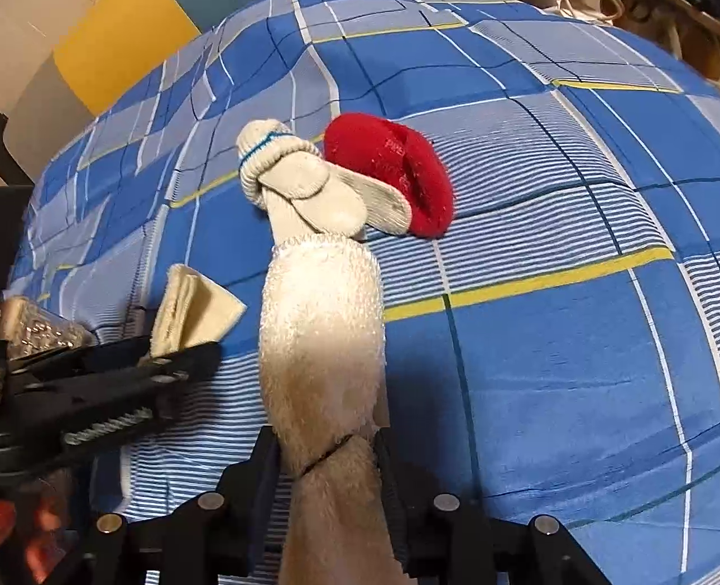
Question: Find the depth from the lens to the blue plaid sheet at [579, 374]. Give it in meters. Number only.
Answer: 0.120

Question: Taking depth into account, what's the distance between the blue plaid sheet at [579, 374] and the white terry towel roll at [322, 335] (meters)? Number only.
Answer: 0.107

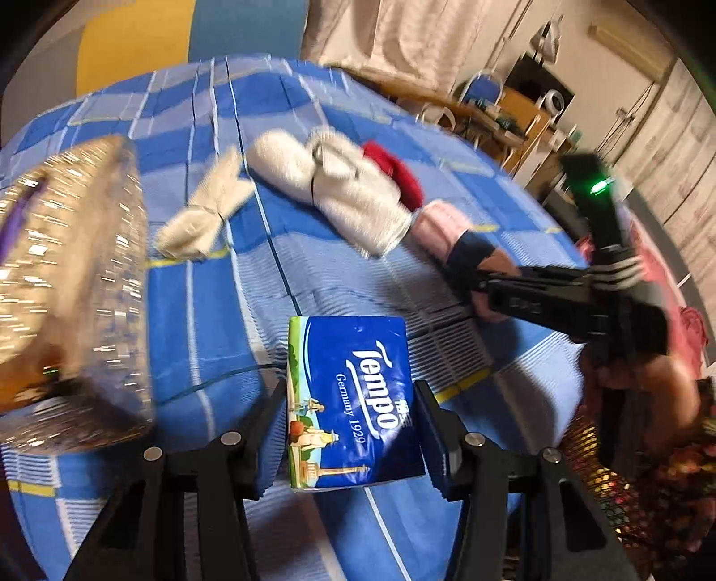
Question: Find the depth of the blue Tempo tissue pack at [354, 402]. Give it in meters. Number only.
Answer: 0.102

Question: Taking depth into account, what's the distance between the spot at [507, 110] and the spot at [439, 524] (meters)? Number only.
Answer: 2.279

